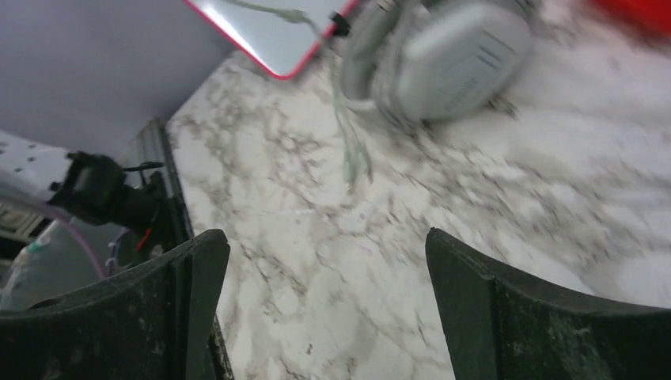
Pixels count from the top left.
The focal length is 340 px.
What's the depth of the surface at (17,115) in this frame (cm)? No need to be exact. 65 cm.
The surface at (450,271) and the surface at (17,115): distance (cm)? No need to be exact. 86 cm.
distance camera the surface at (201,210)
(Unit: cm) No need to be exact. 51 cm.
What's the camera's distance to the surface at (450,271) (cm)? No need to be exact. 12 cm.
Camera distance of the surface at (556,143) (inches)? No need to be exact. 11 in.
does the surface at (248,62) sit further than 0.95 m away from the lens No.
